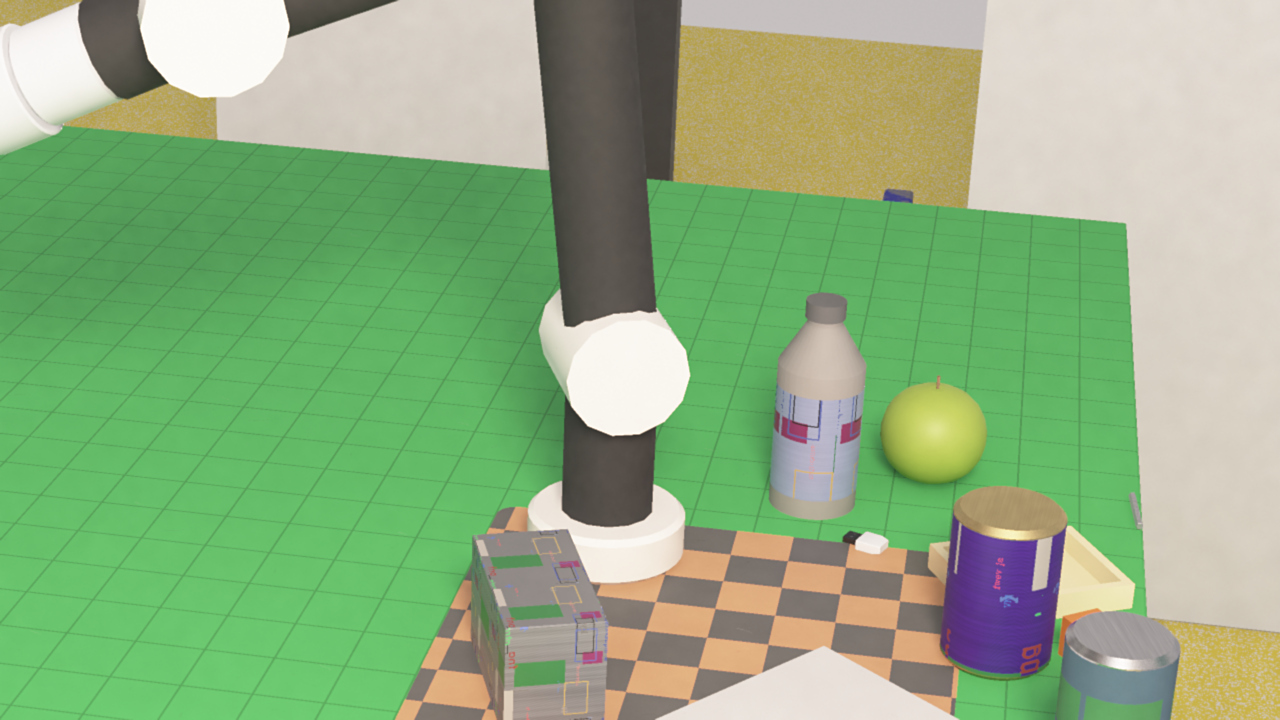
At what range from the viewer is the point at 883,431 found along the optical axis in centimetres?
188.1

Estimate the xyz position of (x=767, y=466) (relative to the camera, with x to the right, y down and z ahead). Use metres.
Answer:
(0.099, 0.082, 1.911)

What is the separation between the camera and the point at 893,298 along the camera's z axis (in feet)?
7.396

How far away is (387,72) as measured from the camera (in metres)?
4.100

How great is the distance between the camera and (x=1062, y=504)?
1.870 meters

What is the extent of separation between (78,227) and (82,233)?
1.7 cm

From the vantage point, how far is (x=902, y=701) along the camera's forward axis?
1.539 meters

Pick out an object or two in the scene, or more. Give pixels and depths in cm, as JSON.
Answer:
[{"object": "plug", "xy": [866, 542], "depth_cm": 178.2}, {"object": "box", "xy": [537, 627], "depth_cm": 150.2}]

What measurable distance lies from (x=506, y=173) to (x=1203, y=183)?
41.94 inches

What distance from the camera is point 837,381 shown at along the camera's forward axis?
1.787 meters

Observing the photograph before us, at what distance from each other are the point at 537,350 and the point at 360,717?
2.009 feet

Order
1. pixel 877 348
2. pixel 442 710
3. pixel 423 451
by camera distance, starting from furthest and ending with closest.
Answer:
pixel 877 348 → pixel 423 451 → pixel 442 710

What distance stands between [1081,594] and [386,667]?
48.0 centimetres

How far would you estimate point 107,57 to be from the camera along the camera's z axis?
1.462 meters

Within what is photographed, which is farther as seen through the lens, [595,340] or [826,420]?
[826,420]

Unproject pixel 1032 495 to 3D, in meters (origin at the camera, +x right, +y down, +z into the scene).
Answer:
(0.258, 0.089, 1.627)

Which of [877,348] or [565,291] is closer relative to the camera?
[565,291]

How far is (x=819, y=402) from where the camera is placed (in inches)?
70.57
